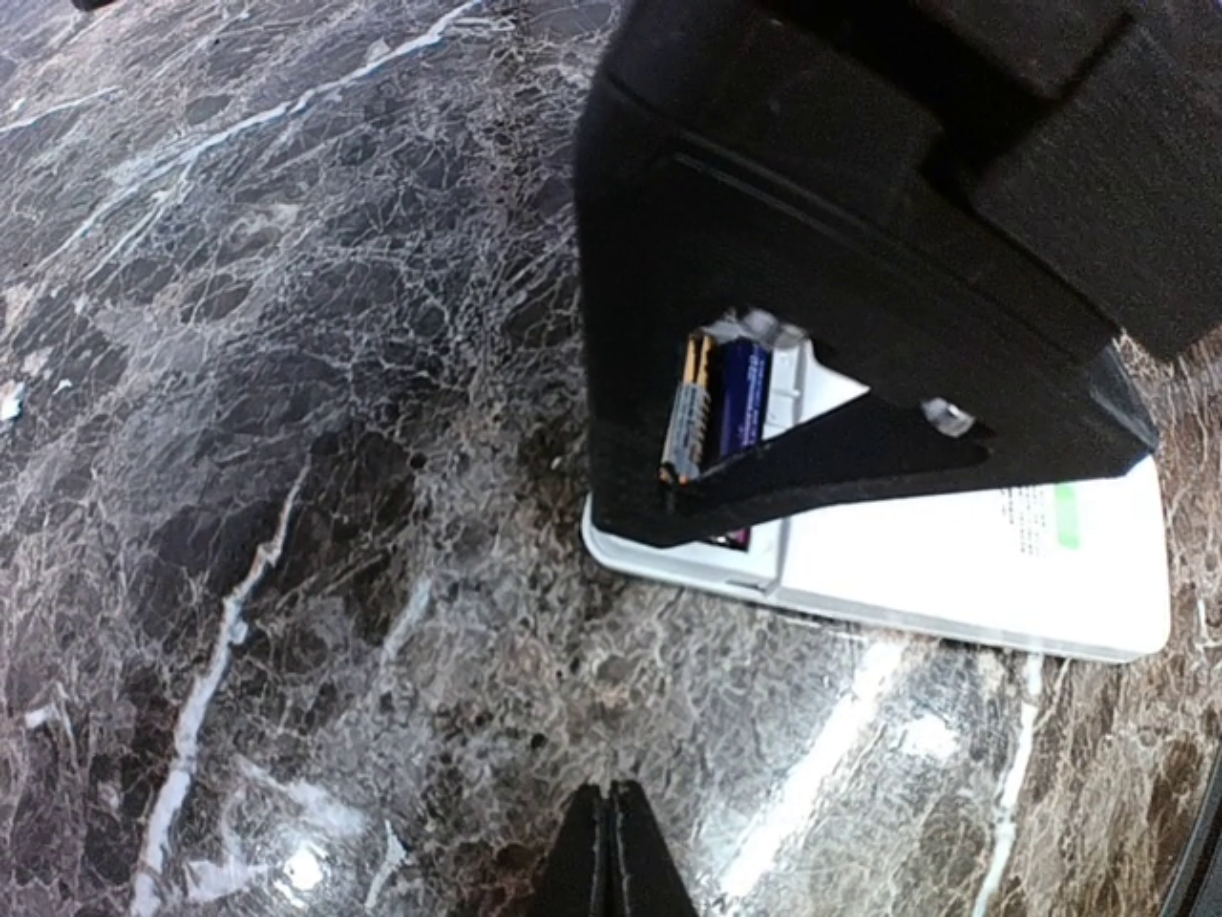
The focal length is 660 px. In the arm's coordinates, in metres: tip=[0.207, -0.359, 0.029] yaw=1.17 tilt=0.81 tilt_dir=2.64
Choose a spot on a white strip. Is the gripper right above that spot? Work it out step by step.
White strip: at (184, 734)
Going straight down, the gripper lands at: (600, 795)
Error right in the picture: about -0.083 m
Error up in the picture: about 0.006 m
Picture right, in the arm's axes = (cos(yaw), sin(yaw)) = (cos(1.17), sin(1.17)) = (0.390, 0.921)
Picture up, in the arm's axes = (-sin(yaw), cos(yaw)) = (-0.921, 0.390)
Move = error right * picture right + error up * picture up = -0.083 * (0.390, 0.921) + 0.006 * (-0.921, 0.390) = (-0.038, -0.074) m
Target = tip + move = (0.207, -0.359) + (-0.038, -0.074) = (0.169, -0.433) m
Length of the move = sqrt((-0.038)^2 + (-0.074)^2) = 0.083 m
Lined up (within 0.02 m)? 0.083 >= 0.02, so no
